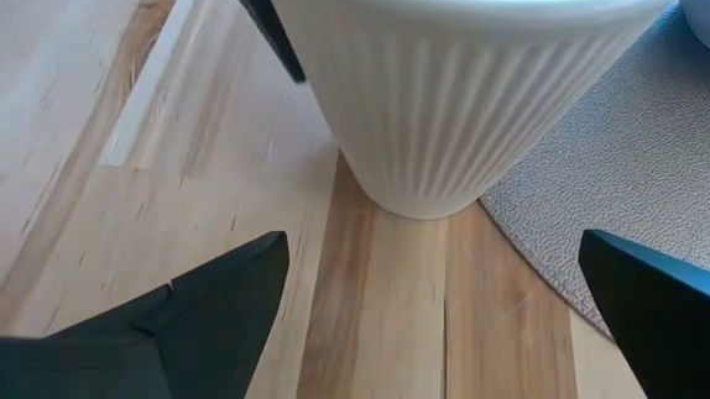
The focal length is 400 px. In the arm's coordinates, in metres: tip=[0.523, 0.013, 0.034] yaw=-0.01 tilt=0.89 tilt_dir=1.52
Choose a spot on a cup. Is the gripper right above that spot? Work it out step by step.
Cup: pixel (476, 72)
Spot straight below the gripper: (442, 245)
Offset right in the image ≈ -0.004 m
Offset up in the image ≈ 0.004 m
Image right, in the arm's axes = (cos(yaw), sin(yaw)) = (cos(-0.01), sin(-0.01)) = (1.000, -0.010)
Image up, in the arm's axes = (-sin(yaw), cos(yaw)) = (0.010, 1.000)
Move = offset right × image right + offset up × image up = -0.004 × (1.000, -0.010) + 0.004 × (0.010, 1.000) = (-0.004, 0.004) m
Target = tip + move = (0.523, 0.013) + (-0.004, 0.004) = (0.519, 0.017) m
Distance to move = √((-0.004)² + 0.004²) = 0.006 m
Lined up (within 0.02 m)? 0.006 < 0.02, so yes
